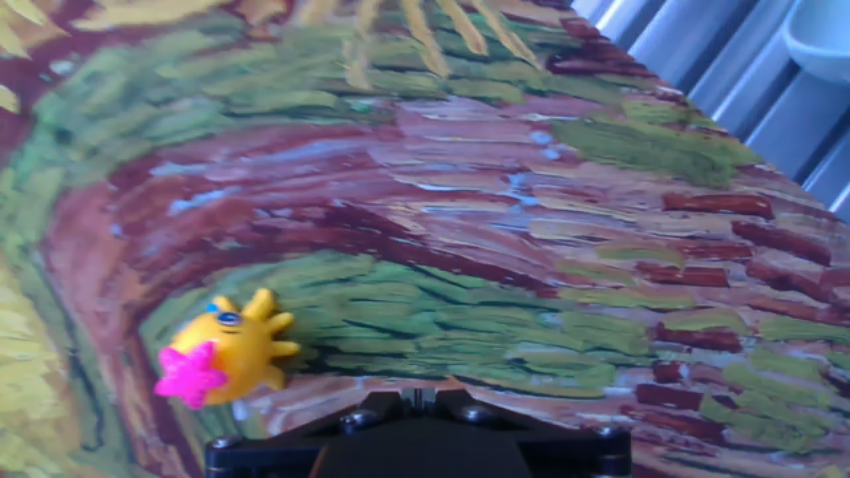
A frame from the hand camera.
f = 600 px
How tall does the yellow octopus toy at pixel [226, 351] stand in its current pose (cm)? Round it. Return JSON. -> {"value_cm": 7}
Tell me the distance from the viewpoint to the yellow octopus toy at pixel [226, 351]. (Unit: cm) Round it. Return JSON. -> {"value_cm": 28}
